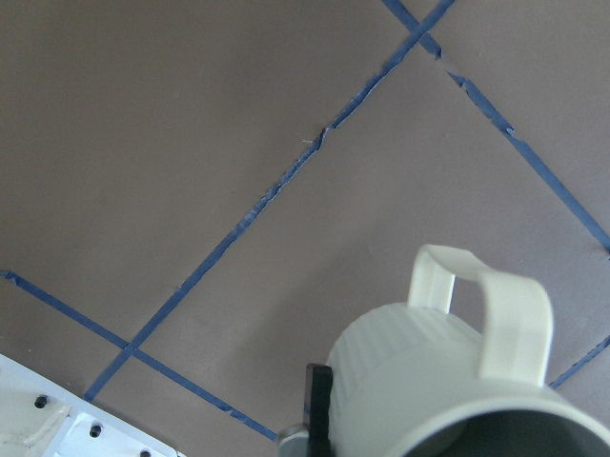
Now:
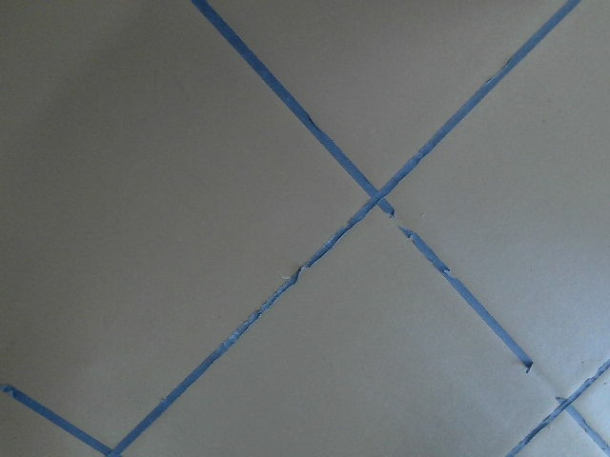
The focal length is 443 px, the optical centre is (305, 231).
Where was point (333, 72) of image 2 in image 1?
out of view
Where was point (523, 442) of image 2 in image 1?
[602, 345]
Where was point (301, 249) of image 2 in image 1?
[324, 105]
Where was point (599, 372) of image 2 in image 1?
out of view
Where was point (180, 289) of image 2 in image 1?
[184, 159]
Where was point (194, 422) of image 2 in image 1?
[215, 314]
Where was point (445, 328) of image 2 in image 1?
[507, 205]
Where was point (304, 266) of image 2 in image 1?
[329, 126]
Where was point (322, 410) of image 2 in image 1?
[359, 303]
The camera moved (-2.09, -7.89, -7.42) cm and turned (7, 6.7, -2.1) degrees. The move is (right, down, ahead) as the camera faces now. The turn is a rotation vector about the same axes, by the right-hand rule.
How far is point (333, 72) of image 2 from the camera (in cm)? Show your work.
Same point in image 1: out of view, so can't triangulate
Estimated depth ≈ 42.0 cm
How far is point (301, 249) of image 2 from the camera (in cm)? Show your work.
Same point in image 1: (324, 105)
Lens distortion: small
With the camera's turn undone = (324, 105) rotated by (-7, -6.7, 2.1) degrees = (276, 162)
Shift in y = 162 − 249 = -87 px
Pixels from centre = 162 − 231 = -69 px
Depth = (focal length × move down − pixels from centre × move ahead) / shift = (443 × (-7.89) − (-69) × (-7.42)) / (-87) = (-3495.27 − 511.98) / (-87) = -4007.25 / (-87) = 46.1 cm
